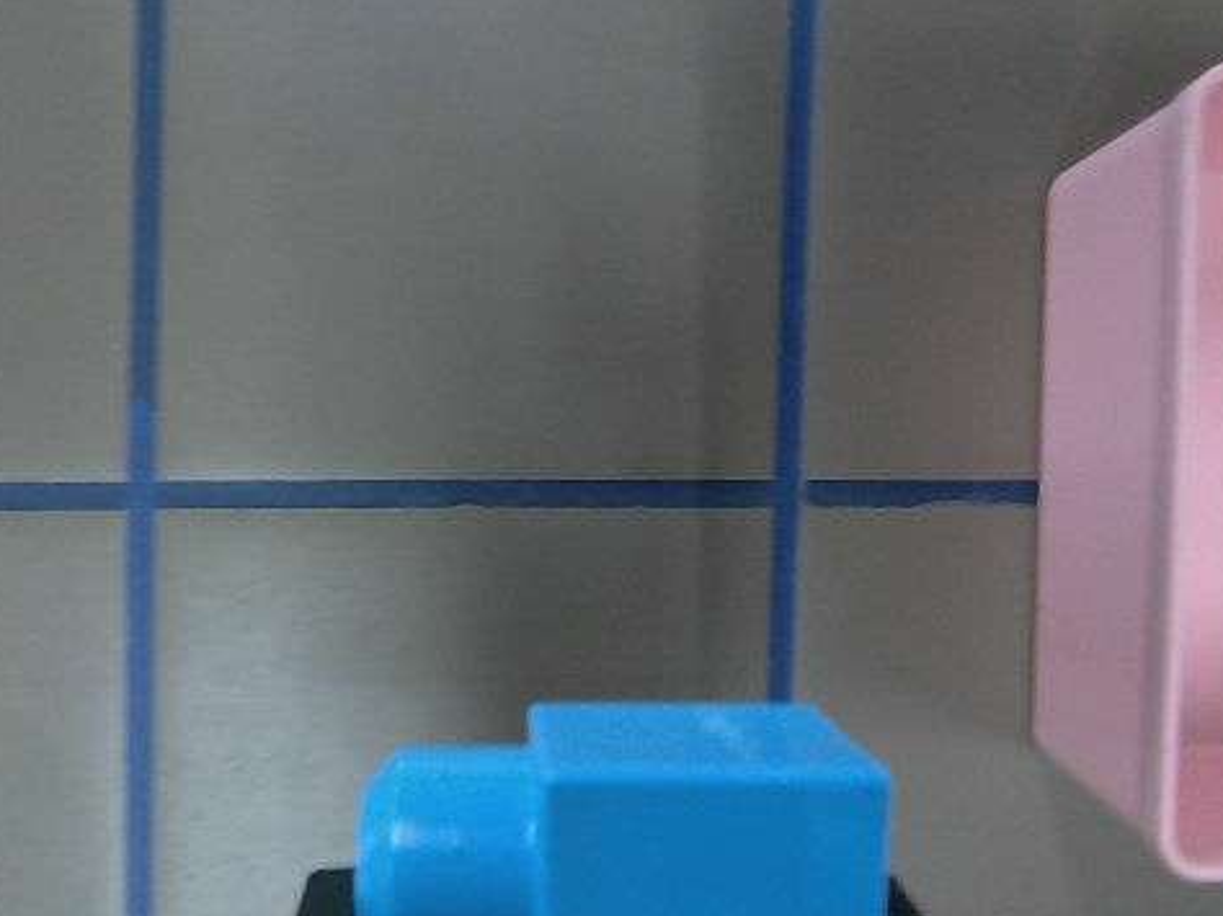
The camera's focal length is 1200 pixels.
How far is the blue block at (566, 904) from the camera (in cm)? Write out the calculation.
Actual size ≈ 5.8 cm
Opposite edges: (359, 904), (883, 904)
Size in the image = 883 - 359 = 524 px
Depth = focal length * actual size / size in the image = 1200 * 5.8 / 524 = 13.3 cm
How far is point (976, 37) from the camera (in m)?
0.458
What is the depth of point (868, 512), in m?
0.467
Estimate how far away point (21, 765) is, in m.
0.452
